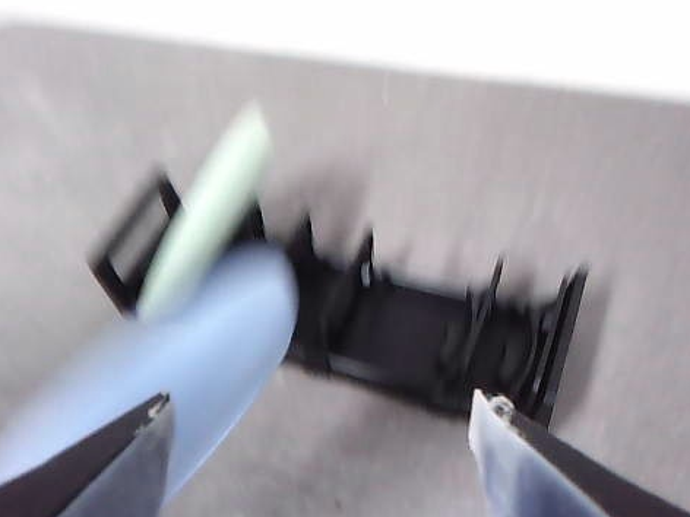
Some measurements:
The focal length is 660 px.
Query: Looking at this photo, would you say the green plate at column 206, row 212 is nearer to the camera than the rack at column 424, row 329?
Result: Yes.
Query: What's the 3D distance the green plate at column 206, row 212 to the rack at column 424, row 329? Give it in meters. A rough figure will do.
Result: Roughly 0.22 meters.
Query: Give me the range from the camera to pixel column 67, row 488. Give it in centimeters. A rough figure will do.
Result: Roughly 9 centimeters.
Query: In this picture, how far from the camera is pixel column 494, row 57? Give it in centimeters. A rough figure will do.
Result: Roughly 78 centimeters.
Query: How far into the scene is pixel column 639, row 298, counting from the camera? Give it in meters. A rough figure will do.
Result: Roughly 0.58 meters.
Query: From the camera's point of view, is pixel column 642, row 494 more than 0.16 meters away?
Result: No.
